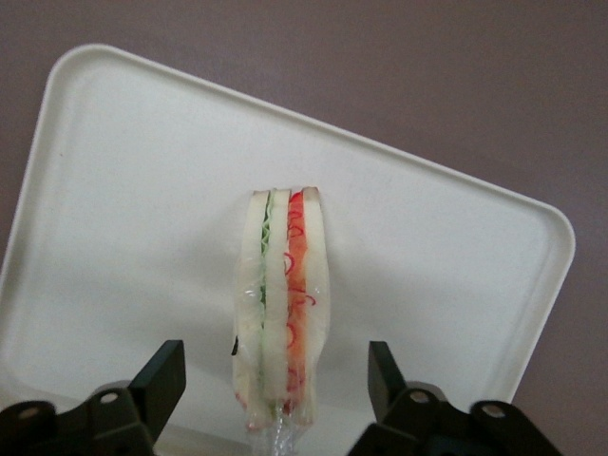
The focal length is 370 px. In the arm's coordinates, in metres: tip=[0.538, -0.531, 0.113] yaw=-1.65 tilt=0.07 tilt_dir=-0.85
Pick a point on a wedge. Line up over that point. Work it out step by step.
Wedge: at (281, 314)
Spot straight below the gripper: (280, 326)
Error right in the image ~ 0.001 m
Error up in the image ~ 0.005 m
Image right, in the arm's axes = (cos(yaw), sin(yaw)) = (cos(-1.65), sin(-1.65)) = (-0.079, -0.997)
Image up, in the arm's axes = (-sin(yaw), cos(yaw)) = (0.997, -0.079)
Move = error right * image right + error up * image up = 0.001 * (-0.079, -0.997) + 0.005 * (0.997, -0.079) = (0.005, -0.001) m
Goal = tip + move = (0.538, -0.531) + (0.005, -0.001) = (0.543, -0.532) m
Distance to move = sqrt(0.005**2 + (-0.001)**2) = 0.005 m
Lined up before the move (within 0.02 m)? 0.005 < 0.02, so yes
